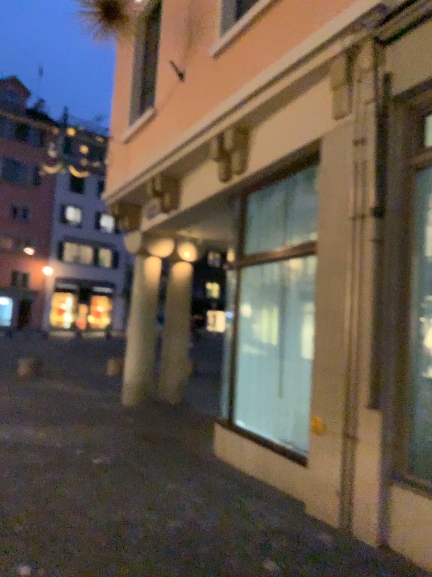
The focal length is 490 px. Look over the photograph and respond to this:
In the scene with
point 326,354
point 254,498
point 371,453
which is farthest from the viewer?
point 254,498

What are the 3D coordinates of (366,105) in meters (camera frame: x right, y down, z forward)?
(1.05, -1.21, 3.36)

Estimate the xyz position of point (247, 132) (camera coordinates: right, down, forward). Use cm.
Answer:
(32, -149, 488)

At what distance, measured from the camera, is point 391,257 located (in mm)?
3168

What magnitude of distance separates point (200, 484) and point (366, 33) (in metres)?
3.64

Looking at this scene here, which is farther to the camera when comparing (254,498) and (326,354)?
(254,498)

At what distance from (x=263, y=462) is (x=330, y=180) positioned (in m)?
2.47

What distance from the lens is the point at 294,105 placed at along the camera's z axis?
4223mm

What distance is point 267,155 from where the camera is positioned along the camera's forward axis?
4.58 metres

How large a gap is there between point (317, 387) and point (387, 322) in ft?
2.47

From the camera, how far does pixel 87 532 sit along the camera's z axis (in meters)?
3.02

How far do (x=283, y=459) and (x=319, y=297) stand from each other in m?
1.42

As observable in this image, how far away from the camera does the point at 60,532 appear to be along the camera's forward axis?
3.02 m

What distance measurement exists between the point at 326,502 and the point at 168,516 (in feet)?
3.57

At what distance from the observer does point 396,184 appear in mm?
3193

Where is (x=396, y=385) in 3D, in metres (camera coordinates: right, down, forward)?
(1.18, 0.67, 3.17)

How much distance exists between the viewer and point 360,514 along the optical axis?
3.12 m

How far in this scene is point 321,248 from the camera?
364 centimetres

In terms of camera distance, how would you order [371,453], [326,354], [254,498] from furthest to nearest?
[254,498] > [326,354] > [371,453]

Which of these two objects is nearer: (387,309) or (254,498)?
(387,309)

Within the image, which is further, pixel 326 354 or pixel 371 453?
pixel 326 354

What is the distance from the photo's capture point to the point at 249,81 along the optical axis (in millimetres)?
4484

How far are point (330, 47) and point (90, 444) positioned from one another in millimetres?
4249
